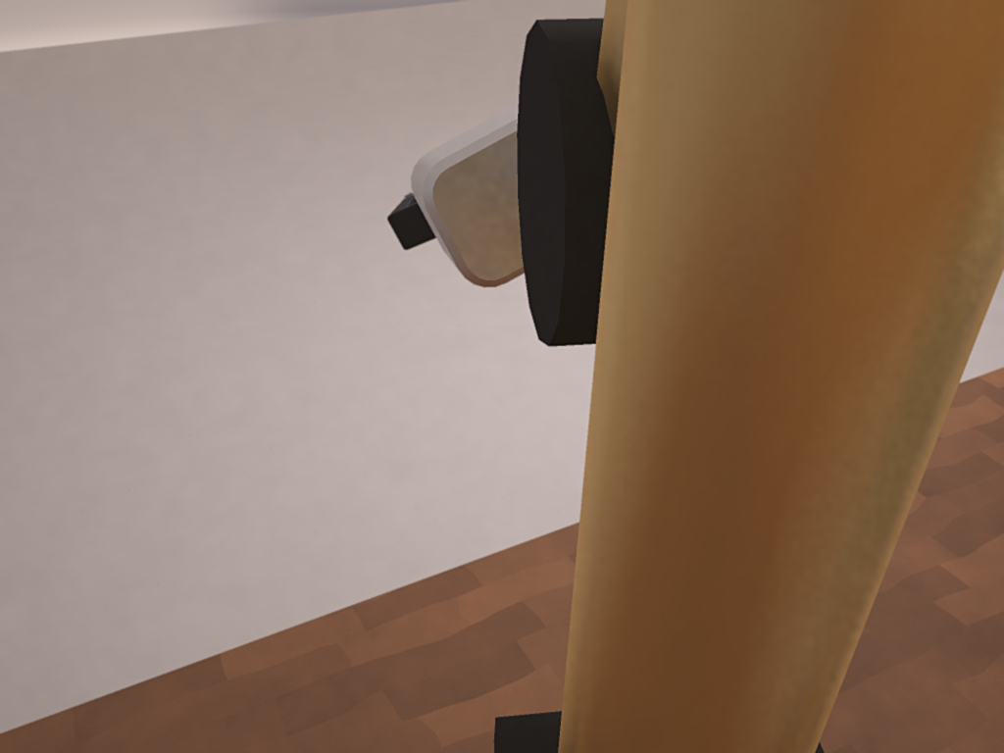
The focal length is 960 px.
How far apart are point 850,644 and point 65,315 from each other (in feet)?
7.097

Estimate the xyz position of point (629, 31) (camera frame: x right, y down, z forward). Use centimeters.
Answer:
(2.0, -5.4, 15.0)

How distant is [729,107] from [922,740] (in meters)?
0.458

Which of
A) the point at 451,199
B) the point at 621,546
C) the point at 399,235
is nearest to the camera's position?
the point at 621,546

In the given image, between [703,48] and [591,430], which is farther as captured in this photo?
[591,430]

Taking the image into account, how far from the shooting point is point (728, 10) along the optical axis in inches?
4.96

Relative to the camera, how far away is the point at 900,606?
56.5cm

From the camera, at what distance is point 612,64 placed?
0.697 feet

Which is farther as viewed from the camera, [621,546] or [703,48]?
[621,546]

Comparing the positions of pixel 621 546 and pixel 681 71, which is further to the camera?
pixel 621 546

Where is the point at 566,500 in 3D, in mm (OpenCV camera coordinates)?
(106, 206, 1598)

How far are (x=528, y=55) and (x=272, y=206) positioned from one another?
96.33 inches

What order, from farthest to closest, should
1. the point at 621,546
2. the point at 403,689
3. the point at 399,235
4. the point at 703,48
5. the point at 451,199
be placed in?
the point at 403,689, the point at 399,235, the point at 451,199, the point at 621,546, the point at 703,48

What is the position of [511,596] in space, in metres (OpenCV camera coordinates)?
(0.005, 0.130, 0.570)

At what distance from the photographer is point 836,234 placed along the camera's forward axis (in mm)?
136

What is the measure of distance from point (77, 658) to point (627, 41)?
1381 mm

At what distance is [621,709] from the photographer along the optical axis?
0.223 m

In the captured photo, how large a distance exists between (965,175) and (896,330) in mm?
25

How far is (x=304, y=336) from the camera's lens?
2.033 m

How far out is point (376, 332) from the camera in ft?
6.722

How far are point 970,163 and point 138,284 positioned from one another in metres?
2.286

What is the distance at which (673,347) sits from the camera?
0.526 feet

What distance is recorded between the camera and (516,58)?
12.611ft
